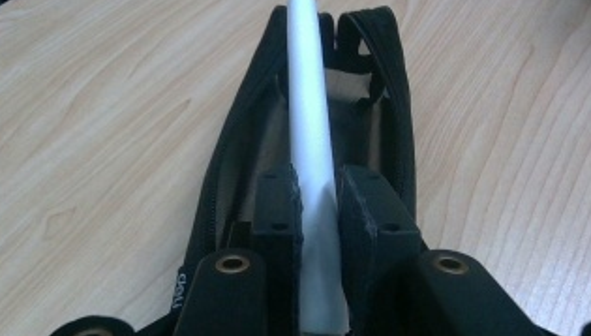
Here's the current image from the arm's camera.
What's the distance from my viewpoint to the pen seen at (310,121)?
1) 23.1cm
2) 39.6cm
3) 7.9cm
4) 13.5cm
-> 4
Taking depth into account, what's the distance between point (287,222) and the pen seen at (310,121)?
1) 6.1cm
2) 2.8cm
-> 1
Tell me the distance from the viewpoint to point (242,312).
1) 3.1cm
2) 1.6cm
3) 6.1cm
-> 3
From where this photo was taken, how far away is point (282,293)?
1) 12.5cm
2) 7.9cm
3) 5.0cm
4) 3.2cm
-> 2
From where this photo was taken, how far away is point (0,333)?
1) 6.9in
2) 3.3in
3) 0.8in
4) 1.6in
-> 1
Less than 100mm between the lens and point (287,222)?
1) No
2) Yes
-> 2
